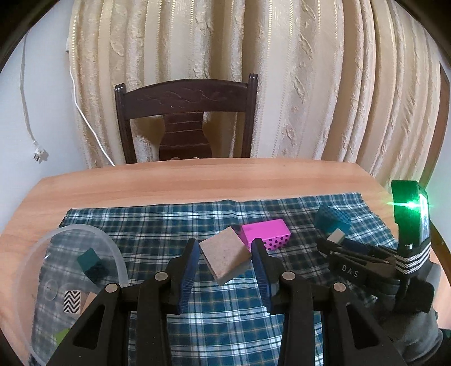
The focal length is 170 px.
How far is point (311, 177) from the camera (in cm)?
38.2
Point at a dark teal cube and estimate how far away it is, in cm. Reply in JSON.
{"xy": [90, 262], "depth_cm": 14.9}
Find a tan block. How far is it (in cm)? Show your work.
Location: (227, 257)
Edges: (207, 265), (244, 245)
Apparent size = sqrt((244 - 207)^2 + (265 - 245)^2) = 42 px
Actual size ≈ 3.0 cm
Depth = focal length * actual size / apparent size = 170 * 3.0 / 42 = 12.1 cm
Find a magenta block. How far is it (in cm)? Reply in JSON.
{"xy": [274, 233], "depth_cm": 20.9}
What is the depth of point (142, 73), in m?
0.423
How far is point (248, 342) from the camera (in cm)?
12.6
